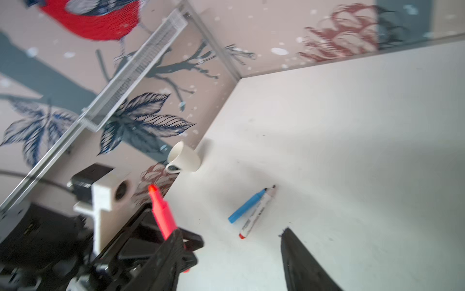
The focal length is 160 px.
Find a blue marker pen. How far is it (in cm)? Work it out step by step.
Location: (247, 206)
Opposite edges: (229, 221), (266, 189)
Apparent size = sqrt((266 - 229)^2 + (221 - 189)^2) = 49 px
Actual size: about 11.7 cm
Depth = focal length * actual size / apparent size = 160 * 11.7 / 49 = 38.2 cm
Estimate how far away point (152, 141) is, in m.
0.68
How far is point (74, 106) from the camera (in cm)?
52.4
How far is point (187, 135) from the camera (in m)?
0.76
